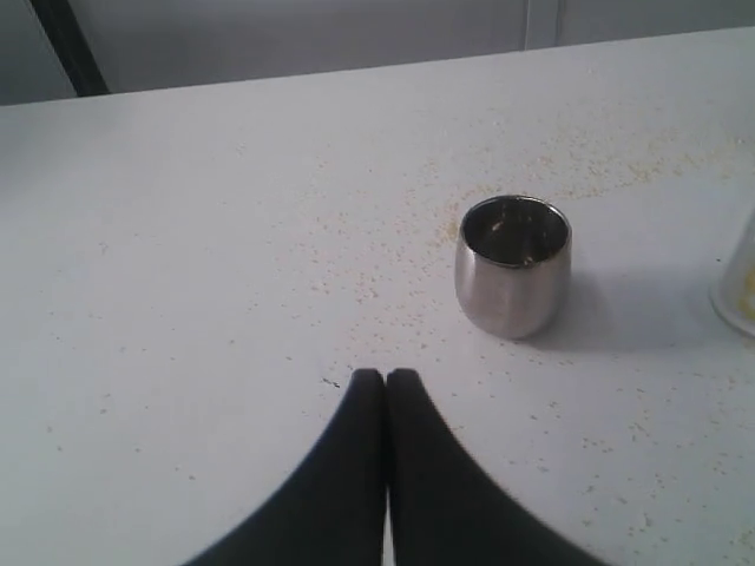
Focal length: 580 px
need width of the cup at (512, 276)
A) 29.3 centimetres B) 11.2 centimetres C) 18.1 centimetres D) 6.9 centimetres
D) 6.9 centimetres
